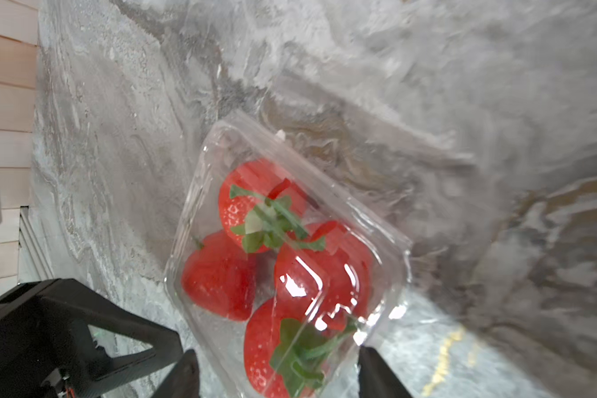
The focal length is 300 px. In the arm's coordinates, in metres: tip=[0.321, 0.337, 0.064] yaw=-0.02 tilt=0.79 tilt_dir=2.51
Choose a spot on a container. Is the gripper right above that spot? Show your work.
Container: pixel (335, 276)
Where the gripper would land: (355, 313)
Error right in the picture ≈ 0.007 m (measured parallel to the ground, though from here the point appears left of the landing spot)
Error up in the picture ≈ 0.024 m
Picture right, in the arm's axes = (cos(yaw), sin(yaw)) = (cos(-0.02), sin(-0.02)) = (1.000, -0.020)
Picture up, in the arm's axes = (-sin(yaw), cos(yaw)) = (0.020, 1.000)
Move = error right × picture right + error up × picture up = 0.007 × (1.000, -0.020) + 0.024 × (0.020, 1.000) = (0.007, 0.024) m
Target = tip + move = (0.321, 0.337) + (0.007, 0.024) = (0.328, 0.361) m
Length of the move = √(0.007² + 0.024²) = 0.025 m
Lined up (within 0.02 m)? 0.025 ≥ 0.02, so no
